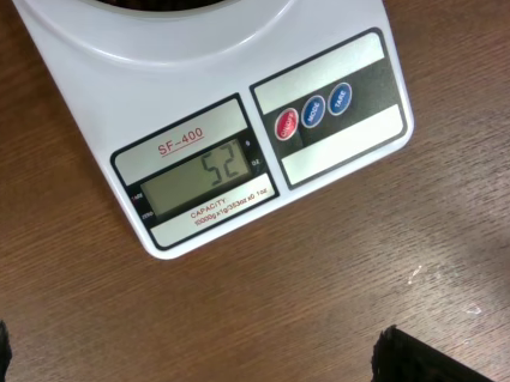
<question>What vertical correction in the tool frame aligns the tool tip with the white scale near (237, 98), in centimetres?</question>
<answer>3.9 up</answer>
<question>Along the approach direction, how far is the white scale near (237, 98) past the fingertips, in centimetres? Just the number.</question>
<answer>11.5</answer>
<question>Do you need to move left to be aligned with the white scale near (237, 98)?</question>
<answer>No</answer>
